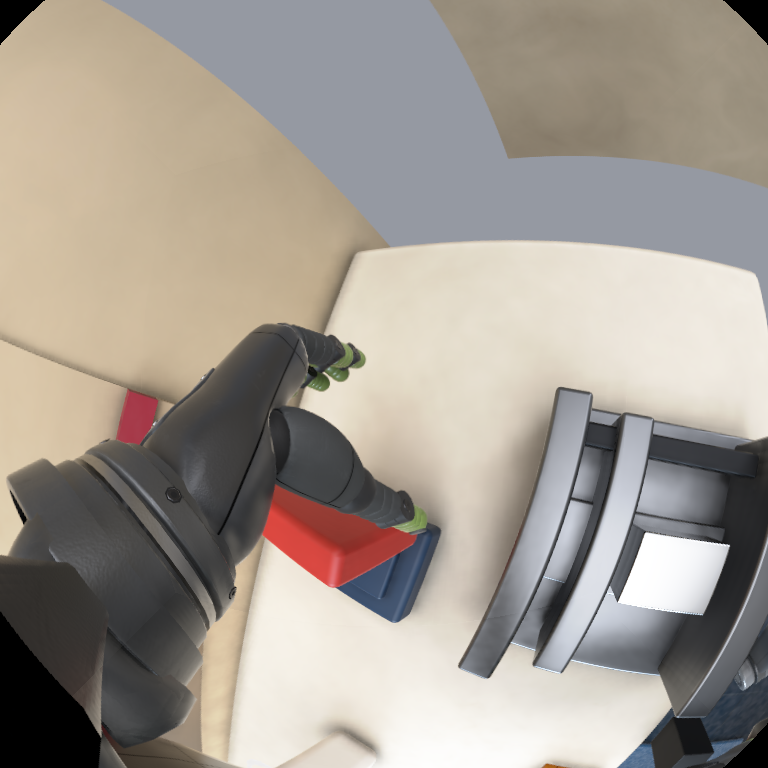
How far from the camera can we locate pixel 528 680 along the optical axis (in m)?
0.207

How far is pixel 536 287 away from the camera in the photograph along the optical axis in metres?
0.351

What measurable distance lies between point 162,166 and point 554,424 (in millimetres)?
509

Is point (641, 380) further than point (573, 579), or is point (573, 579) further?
point (641, 380)

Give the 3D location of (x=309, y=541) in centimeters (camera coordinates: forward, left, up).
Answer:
(19.8, 5.4, -11.3)

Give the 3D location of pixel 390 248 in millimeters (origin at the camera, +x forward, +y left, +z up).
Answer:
(513, -12, 241)

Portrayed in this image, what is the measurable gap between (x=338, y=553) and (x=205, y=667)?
0.576m

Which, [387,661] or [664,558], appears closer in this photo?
[664,558]

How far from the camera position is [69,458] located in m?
0.220

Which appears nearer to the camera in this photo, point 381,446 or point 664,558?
point 664,558

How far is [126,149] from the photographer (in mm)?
202

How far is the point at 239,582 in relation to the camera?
42.9 cm

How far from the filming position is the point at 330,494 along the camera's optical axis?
0.107m

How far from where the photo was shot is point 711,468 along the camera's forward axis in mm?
138

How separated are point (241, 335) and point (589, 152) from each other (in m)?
2.135

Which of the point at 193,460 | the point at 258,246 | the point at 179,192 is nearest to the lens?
the point at 193,460

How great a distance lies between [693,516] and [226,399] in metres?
0.369

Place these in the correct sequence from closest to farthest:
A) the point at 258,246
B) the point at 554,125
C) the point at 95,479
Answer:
the point at 95,479
the point at 258,246
the point at 554,125

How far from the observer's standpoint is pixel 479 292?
0.394 m

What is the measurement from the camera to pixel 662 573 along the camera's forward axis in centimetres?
13.1

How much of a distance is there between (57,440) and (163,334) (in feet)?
0.637

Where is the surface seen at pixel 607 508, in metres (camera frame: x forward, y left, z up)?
(0.172, -0.163, -0.091)

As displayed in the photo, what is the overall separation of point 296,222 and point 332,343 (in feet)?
1.259
